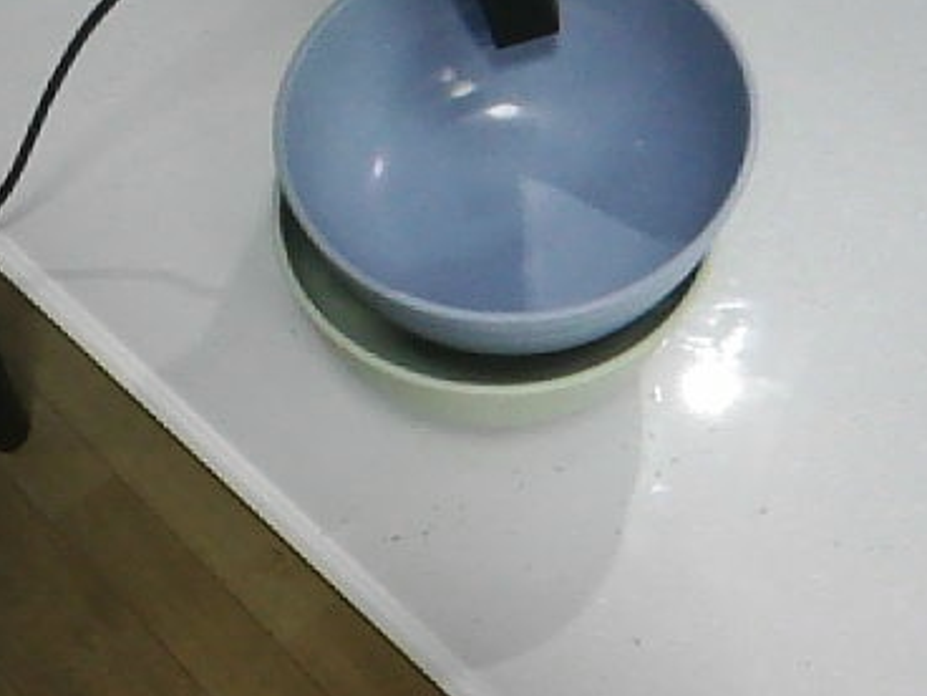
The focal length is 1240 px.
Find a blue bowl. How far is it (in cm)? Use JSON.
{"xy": [512, 200], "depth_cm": 41.3}
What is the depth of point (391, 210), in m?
0.406
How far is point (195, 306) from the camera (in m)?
0.432
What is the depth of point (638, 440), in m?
0.406
